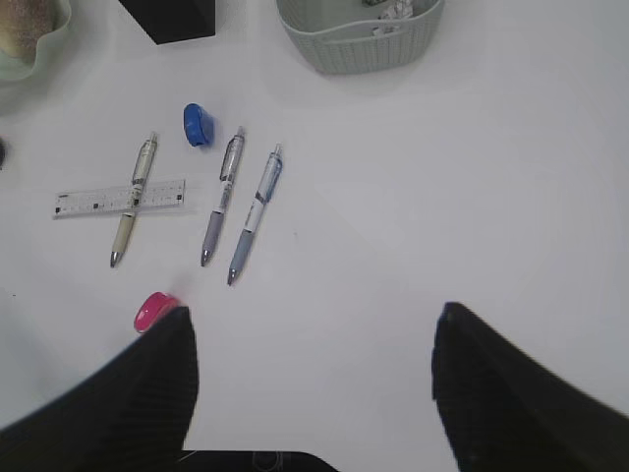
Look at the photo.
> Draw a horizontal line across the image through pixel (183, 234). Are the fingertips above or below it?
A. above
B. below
B
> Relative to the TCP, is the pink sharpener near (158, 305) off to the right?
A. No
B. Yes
A
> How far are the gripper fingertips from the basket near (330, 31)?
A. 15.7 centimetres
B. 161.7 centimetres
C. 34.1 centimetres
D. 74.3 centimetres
C
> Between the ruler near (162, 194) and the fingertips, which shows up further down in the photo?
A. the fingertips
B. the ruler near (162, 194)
A
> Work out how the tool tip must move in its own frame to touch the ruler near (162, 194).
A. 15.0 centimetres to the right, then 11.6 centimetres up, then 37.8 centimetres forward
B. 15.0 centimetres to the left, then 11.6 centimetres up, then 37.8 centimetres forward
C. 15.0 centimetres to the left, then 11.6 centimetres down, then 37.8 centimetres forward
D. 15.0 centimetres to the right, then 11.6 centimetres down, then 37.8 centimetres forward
C
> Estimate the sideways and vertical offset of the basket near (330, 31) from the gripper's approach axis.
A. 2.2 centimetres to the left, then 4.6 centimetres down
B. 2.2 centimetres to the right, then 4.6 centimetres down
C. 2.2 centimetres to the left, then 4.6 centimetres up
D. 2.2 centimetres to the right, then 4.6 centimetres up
D
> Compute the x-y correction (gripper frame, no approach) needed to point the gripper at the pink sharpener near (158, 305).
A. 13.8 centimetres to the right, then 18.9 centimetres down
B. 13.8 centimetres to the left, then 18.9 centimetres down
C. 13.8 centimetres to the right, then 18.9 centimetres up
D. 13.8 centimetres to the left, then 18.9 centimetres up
B
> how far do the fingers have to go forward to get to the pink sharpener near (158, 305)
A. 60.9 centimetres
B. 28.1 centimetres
B
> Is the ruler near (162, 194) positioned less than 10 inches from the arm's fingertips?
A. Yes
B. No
B
